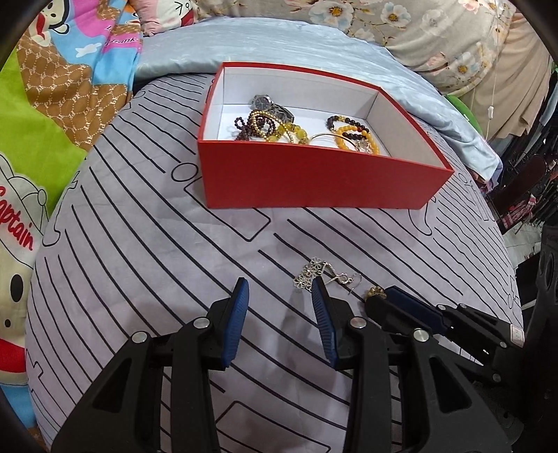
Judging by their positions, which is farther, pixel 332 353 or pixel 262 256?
pixel 262 256

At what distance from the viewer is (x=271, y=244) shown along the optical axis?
16.0cm

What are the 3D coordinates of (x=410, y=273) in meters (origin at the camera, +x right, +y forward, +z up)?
(0.120, 0.167, -0.043)

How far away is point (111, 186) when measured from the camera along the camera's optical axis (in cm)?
15.5

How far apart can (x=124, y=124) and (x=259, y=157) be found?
0.743 ft

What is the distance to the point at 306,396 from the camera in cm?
10.6

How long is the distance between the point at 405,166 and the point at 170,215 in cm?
19.0

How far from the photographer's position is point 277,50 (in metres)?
0.36

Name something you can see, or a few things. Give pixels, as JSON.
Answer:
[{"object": "silver earring", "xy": [310, 274]}]

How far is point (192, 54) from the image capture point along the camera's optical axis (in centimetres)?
28.5

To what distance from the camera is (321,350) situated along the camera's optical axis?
0.410 ft

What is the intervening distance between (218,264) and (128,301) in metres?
0.07

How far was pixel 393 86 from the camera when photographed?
390mm

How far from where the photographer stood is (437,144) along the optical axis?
0.33 m

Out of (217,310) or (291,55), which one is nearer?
(217,310)

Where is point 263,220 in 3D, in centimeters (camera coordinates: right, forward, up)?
(-1.2, 16.9, 0.5)

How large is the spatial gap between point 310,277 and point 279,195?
0.07 meters

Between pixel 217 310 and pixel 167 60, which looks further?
pixel 167 60
